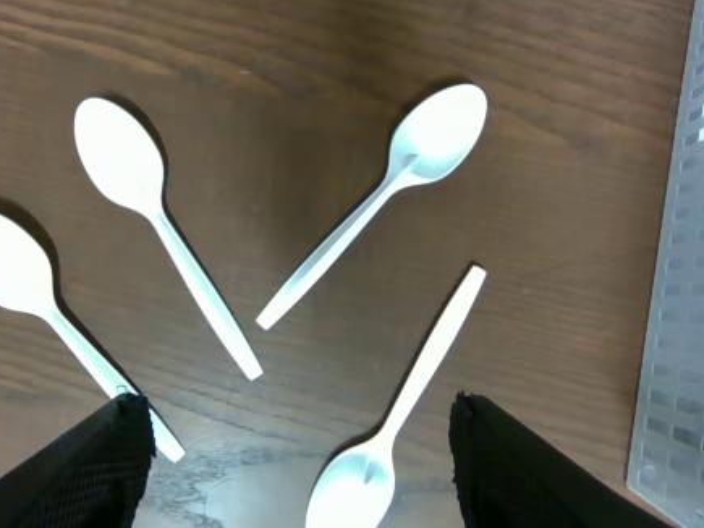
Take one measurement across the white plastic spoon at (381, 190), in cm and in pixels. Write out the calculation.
True span ≈ 16.2 cm
Edge pixels: (263, 309), (481, 91)
Span in the image = √((481 - 263)² + (309 - 91)²) = 308 px
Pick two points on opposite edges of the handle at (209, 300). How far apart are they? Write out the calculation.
True span ≈ 9.9 cm
Edge pixels: (156, 216), (256, 376)
Span in the image = √((256 - 156)² + (376 - 216)²) = 189 px
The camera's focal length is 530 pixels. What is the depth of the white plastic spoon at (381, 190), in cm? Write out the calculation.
Distance from the camera = focal length · true span / span in the image = 530 · 16.2 / 308 = 27.9 cm
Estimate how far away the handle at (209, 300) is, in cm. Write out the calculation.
Distance from the camera = focal length · true span / span in the image = 530 · 9.9 / 189 = 27.8 cm
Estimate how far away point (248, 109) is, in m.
0.290
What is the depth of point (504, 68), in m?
0.294
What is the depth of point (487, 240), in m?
0.283
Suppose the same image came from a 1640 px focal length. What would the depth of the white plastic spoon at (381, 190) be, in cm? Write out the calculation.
Distance from the camera = focal length · true span / span in the image = 1640 · 16.2 / 308 = 86.3 cm
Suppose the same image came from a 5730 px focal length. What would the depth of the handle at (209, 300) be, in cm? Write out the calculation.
Distance from the camera = focal length · true span / span in the image = 5730 · 9.9 / 189 = 300.1 cm
